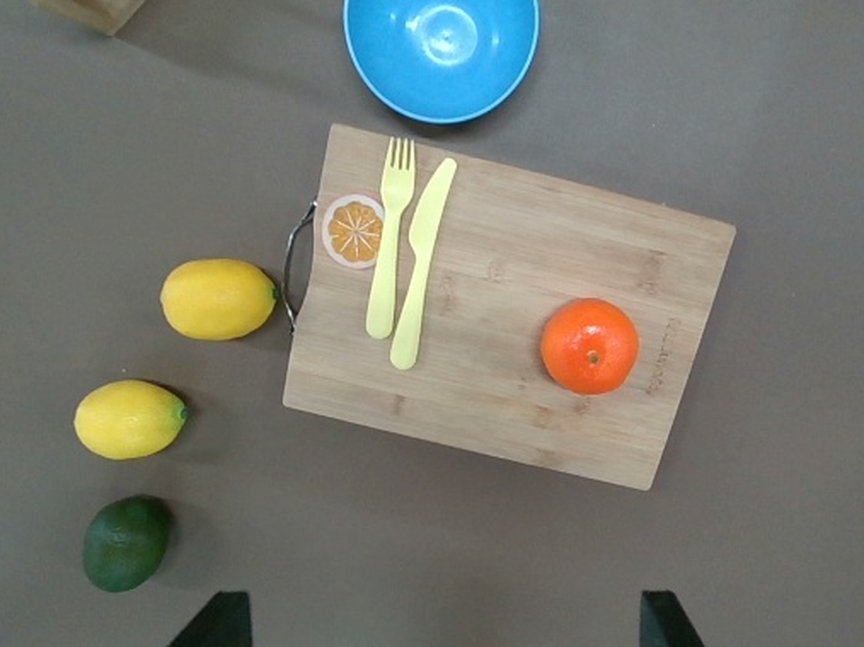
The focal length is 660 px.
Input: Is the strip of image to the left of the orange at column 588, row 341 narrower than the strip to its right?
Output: no
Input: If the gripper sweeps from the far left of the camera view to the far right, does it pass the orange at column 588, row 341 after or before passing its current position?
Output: after
